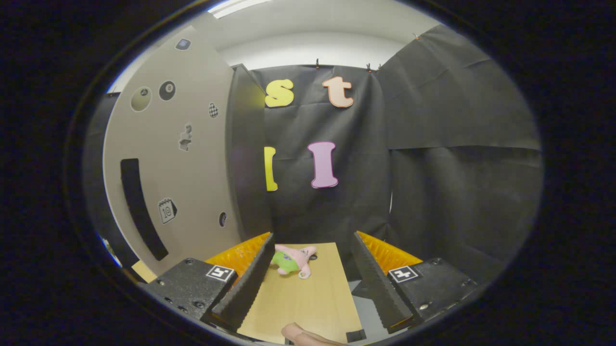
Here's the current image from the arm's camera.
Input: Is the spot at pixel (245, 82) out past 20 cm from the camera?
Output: Yes
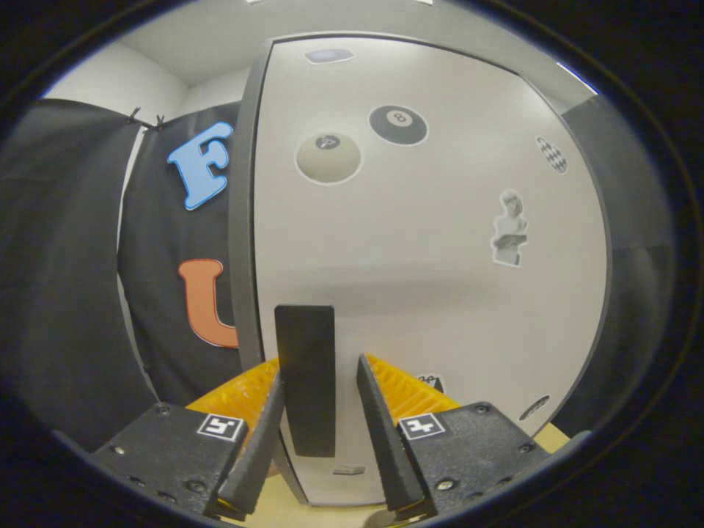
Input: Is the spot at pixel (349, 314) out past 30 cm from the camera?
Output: No
